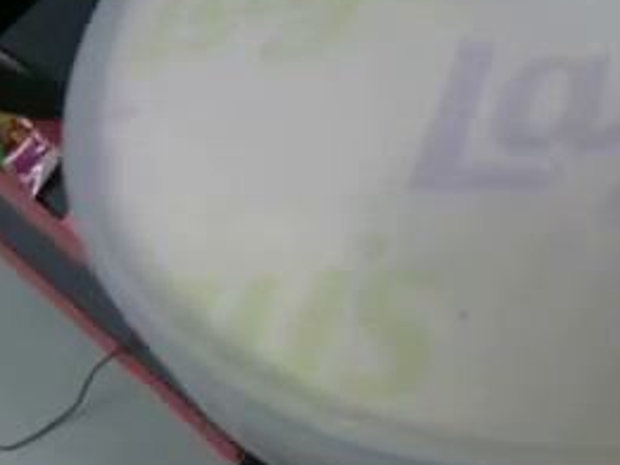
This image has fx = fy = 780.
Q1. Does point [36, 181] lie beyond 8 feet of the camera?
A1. no

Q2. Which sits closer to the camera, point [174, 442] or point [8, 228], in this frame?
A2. point [174, 442]

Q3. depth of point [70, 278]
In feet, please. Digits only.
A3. 5.2

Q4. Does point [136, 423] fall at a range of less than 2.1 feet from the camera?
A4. no

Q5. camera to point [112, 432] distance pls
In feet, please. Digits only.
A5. 4.7

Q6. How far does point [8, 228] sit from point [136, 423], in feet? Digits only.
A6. 1.7

